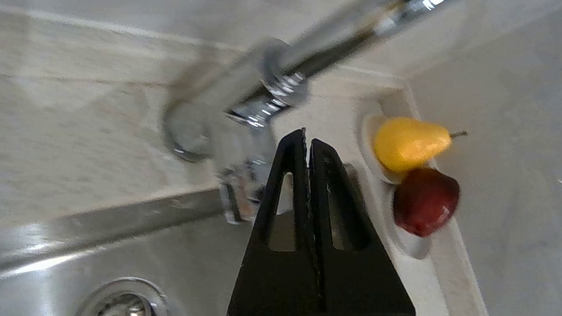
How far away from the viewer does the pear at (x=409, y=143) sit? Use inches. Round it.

18 inches

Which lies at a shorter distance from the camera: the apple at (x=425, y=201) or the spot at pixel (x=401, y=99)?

The apple at (x=425, y=201)

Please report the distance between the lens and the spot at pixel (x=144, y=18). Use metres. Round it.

0.21 metres

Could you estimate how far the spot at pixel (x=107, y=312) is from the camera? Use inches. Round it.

15 inches

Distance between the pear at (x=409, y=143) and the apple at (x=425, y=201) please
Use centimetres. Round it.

8 centimetres

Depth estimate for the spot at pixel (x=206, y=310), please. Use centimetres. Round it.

48 centimetres

